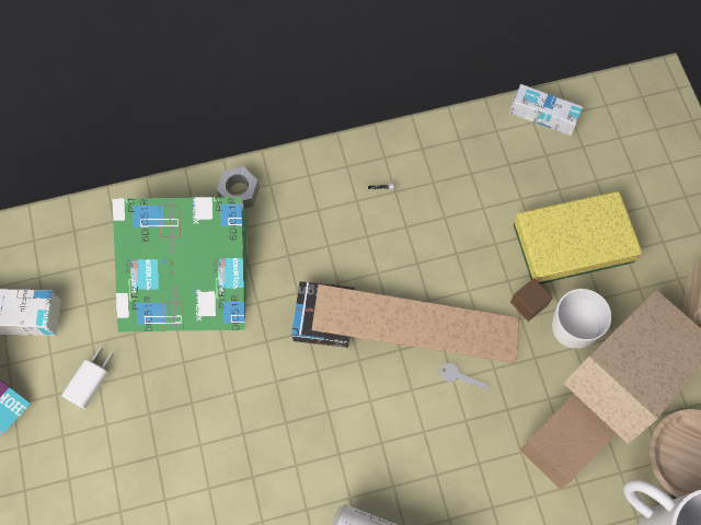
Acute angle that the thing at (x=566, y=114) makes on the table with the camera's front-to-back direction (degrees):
65
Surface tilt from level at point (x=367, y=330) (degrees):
9
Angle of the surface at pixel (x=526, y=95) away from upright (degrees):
90
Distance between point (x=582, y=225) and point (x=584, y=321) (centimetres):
9.8
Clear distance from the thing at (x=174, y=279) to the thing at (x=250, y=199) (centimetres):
1.2
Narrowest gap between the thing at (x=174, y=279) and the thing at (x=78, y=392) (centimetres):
2.3
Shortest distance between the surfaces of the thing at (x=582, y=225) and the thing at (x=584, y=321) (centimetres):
2.6
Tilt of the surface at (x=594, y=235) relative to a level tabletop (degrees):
0
